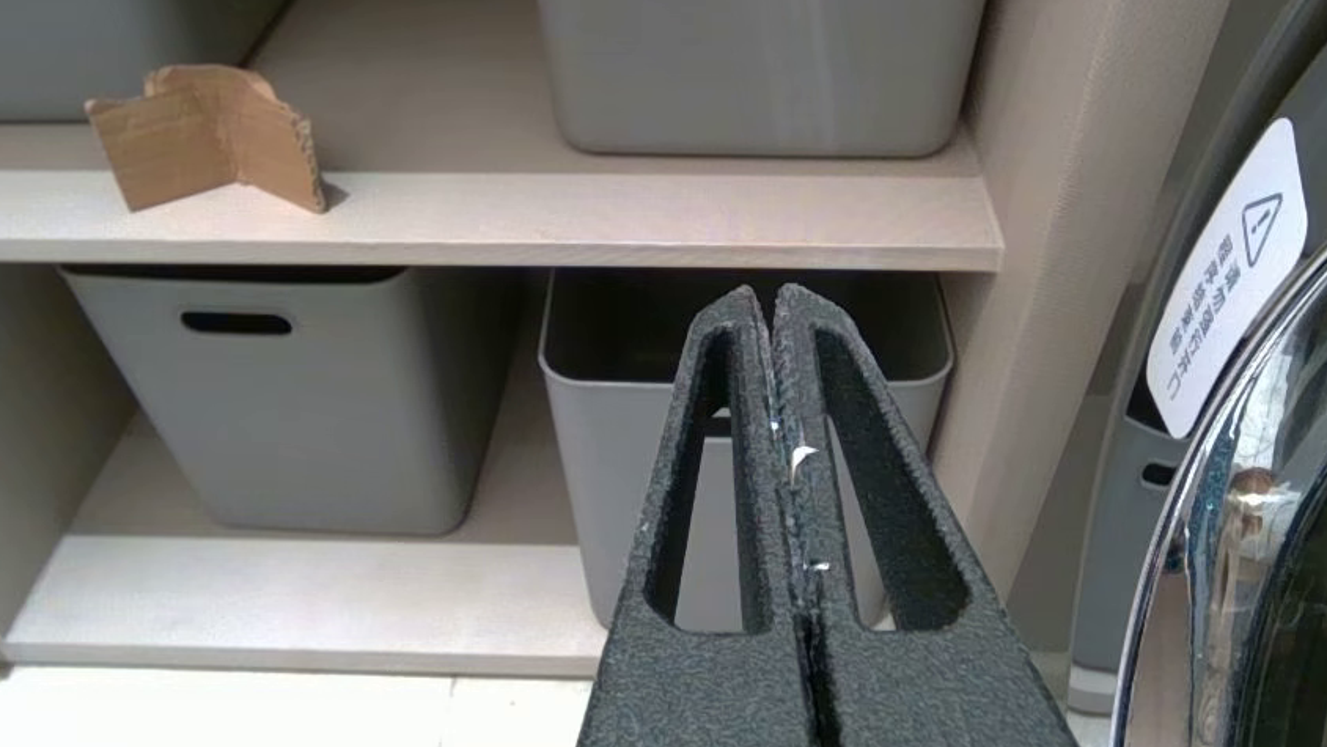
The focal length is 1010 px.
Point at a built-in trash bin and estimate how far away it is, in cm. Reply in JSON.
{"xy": [313, 373], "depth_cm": 72.3}
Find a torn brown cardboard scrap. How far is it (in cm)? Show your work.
Location: (195, 137)
Edges: (99, 136), (311, 138)
Size in pixels = sqrt((311 - 99)^2 + (138 - 136)^2) = 212 px
True size ≈ 11.3 cm
Depth = focal length * true size / size in pixels = 1010 * 11.3 / 212 = 53.8 cm
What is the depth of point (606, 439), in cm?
63.5
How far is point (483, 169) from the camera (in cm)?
57.7
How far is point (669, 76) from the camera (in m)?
0.540
